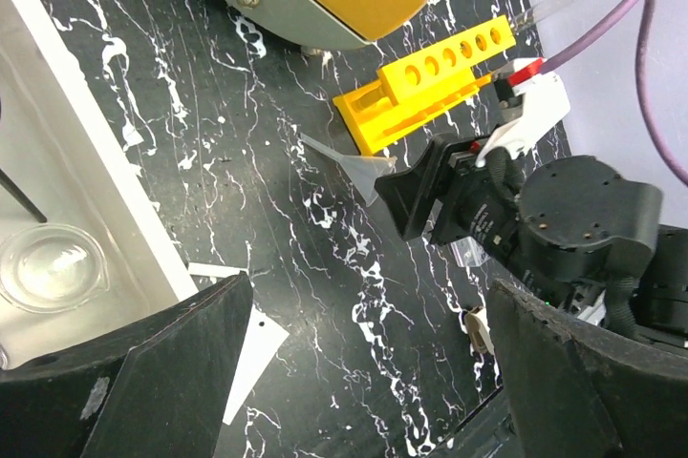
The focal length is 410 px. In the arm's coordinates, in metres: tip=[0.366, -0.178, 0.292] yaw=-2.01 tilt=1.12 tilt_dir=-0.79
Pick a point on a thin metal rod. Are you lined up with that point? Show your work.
Thin metal rod: at (40, 218)
Going straight down, the gripper lands at: (192, 283)
Gap right in the picture ≈ -0.112 m
Gap up in the picture ≈ 0.047 m
Picture right, in the arm's axes = (cos(yaw), sin(yaw)) = (cos(-2.01), sin(-2.01)) = (-0.425, -0.905)
Picture up, in the arm's axes = (-sin(yaw), cos(yaw)) = (0.905, -0.425)
Move = gap right × picture right + gap up × picture up = -0.112 × (-0.425, -0.905) + 0.047 × (0.905, -0.425) = (0.090, 0.081) m
Target = tip + move = (0.366, -0.178) + (0.090, 0.081) = (0.456, -0.097) m
Distance to move = √(0.090² + 0.081²) = 0.121 m
Lined up (within 0.02 m)? 0.121 ≥ 0.02, so no
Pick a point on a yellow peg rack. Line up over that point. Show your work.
Yellow peg rack: at (425, 83)
Going straight down, the gripper lands at: (192, 283)
Gap right in the picture ≈ 0.197 m
Gap up in the picture ≈ 0.209 m
Picture right, in the arm's axes = (cos(yaw), sin(yaw)) = (cos(-2.01), sin(-2.01)) = (-0.425, -0.905)
Picture up, in the arm's axes = (-sin(yaw), cos(yaw)) = (0.905, -0.425)
Move = gap right × picture right + gap up × picture up = 0.197 × (-0.425, -0.905) + 0.209 × (0.905, -0.425) = (0.105, -0.267) m
Target = tip + move = (0.366, -0.178) + (0.105, -0.267) = (0.471, -0.445) m
Distance to move = √(0.105² + (-0.267)²) = 0.287 m
Lined up before the move (within 0.02 m)? 0.287 ≥ 0.02, so no
